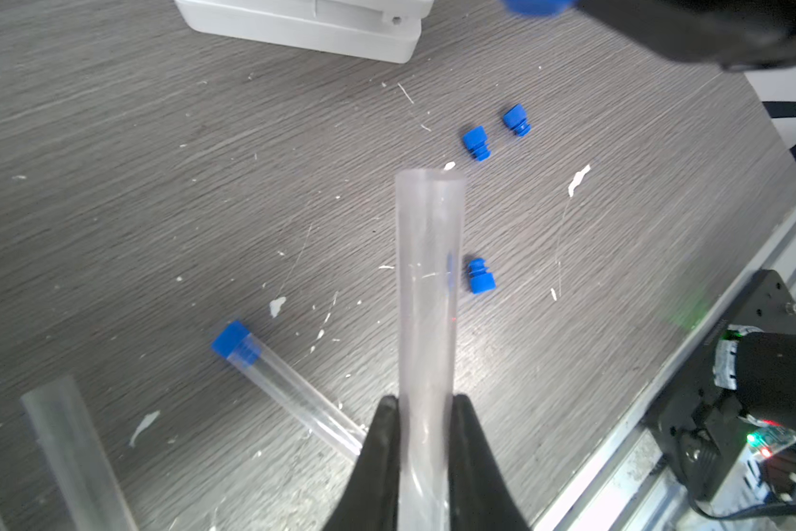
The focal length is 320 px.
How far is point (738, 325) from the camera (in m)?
0.272
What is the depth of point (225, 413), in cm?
16.4
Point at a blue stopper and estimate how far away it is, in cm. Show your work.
Pixel: (230, 343)
Opposite edges: (223, 332), (253, 362)
Span in pixels = √((253 - 223)² + (362 - 332)²) = 42 px
Actual span ≈ 2.2 cm
Distance from the camera = focal length · actual span / span in pixels = 320 · 2.2 / 42 = 16.8 cm
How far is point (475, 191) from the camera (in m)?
0.233
